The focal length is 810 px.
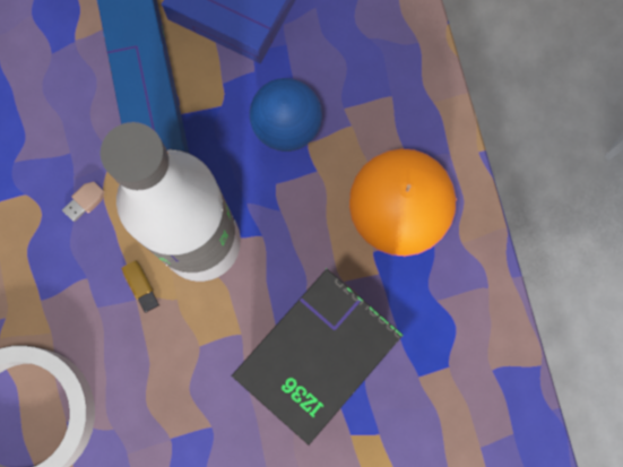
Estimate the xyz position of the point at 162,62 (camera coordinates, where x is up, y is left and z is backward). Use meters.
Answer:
(0.127, 0.111, -0.617)

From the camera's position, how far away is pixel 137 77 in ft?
2.018

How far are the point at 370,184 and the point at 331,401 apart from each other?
0.165 m

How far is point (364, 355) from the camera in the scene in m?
0.478

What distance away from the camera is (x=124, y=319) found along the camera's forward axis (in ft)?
2.016

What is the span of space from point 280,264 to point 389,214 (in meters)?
0.106

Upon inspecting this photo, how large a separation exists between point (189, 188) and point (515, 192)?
123.7 cm

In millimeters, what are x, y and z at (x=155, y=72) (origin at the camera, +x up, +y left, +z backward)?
(120, 116, -616)

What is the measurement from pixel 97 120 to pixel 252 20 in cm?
14.3

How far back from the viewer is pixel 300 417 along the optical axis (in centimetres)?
47.1

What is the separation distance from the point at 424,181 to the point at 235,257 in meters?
0.156

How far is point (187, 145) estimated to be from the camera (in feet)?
2.086

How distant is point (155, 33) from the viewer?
0.622 meters

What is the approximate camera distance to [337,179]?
63.4 cm

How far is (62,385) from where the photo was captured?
0.582 m

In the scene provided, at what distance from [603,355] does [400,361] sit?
1.061m

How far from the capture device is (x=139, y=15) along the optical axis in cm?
62.5

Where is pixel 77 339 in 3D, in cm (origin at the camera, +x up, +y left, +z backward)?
(-7.9, 17.3, -61.2)
